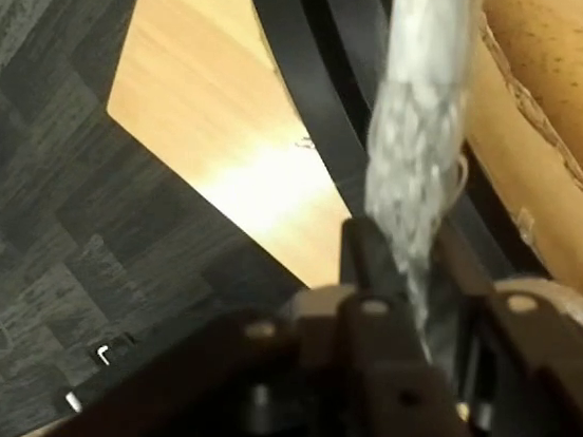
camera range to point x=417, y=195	0.16 m
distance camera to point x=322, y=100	0.35 m
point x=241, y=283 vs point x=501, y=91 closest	point x=501, y=91
